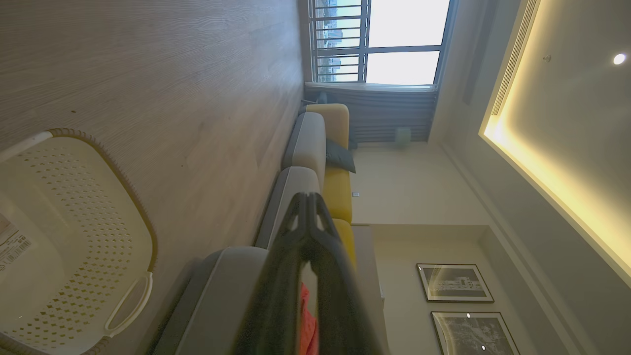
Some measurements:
### Distance of point (498, 228) from the lens? Round it.
Around 2.8 meters.

### Say the depth of point (583, 168). Round it.
Around 2.3 meters.

### What's the distance to point (266, 45) from the camera position? Round it.
Around 1.8 meters.

### closer to camera: point (262, 159) or point (366, 131)?
Point (262, 159).

### what is distance of point (381, 92) to the camera
Round it.
Around 4.1 meters.

### depth of point (339, 60)
Round it.
Around 4.2 meters.

